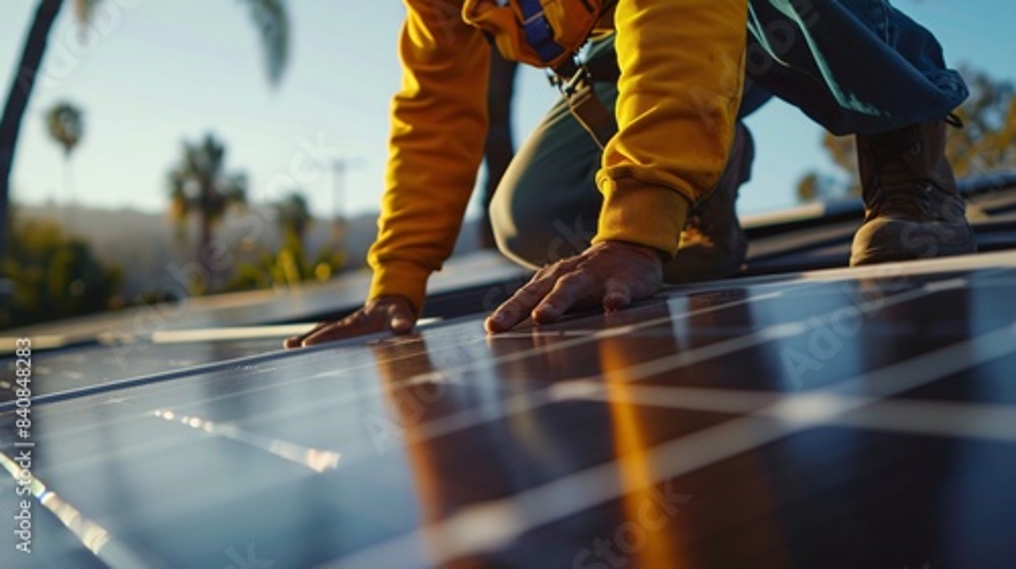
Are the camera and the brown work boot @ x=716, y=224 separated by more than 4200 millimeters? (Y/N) N
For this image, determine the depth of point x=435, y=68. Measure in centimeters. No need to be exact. 192
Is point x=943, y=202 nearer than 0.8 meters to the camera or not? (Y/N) N
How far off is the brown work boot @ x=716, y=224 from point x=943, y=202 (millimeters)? 302
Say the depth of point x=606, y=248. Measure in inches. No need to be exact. 70
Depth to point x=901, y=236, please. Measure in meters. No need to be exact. 1.85
